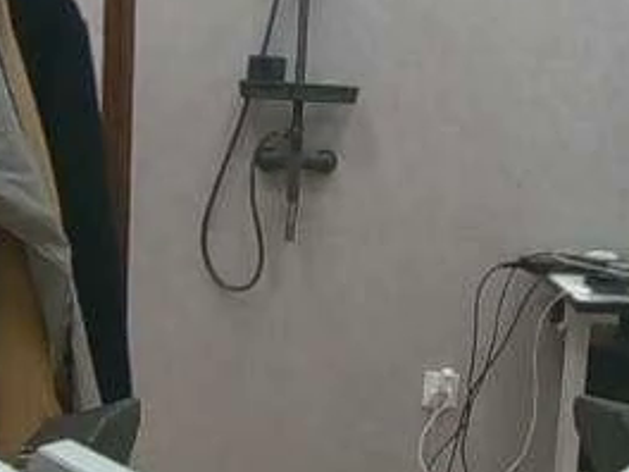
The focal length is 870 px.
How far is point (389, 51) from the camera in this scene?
1.930 metres

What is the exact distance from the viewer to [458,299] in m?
2.034

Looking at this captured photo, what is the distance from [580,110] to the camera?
1960 millimetres

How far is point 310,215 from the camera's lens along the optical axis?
1996 mm

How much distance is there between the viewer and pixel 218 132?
195.8cm

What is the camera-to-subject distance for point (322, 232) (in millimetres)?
2003

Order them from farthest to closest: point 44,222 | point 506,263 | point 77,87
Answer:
point 506,263
point 77,87
point 44,222

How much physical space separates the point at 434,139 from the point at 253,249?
484mm

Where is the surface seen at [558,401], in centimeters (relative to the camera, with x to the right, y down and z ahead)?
(54.9, 36.9, 199.1)

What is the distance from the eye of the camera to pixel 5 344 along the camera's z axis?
2.676ft

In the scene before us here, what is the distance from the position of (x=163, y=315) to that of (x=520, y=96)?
0.963m

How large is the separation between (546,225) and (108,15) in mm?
1152

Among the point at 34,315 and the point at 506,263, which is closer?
the point at 34,315

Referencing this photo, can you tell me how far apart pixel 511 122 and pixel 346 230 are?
0.445 metres

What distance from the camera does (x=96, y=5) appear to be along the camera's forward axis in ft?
6.196

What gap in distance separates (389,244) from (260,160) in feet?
1.162

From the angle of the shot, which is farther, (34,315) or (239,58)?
(239,58)

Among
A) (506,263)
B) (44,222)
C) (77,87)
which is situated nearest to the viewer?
(44,222)

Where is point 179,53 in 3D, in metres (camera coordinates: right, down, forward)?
(-0.304, -0.414, 1.924)

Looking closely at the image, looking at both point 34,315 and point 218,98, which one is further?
point 218,98

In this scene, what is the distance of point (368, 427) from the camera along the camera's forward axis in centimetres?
209.1

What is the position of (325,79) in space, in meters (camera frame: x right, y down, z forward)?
(0.023, -0.355, 1.941)

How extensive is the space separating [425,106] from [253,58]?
0.406 m
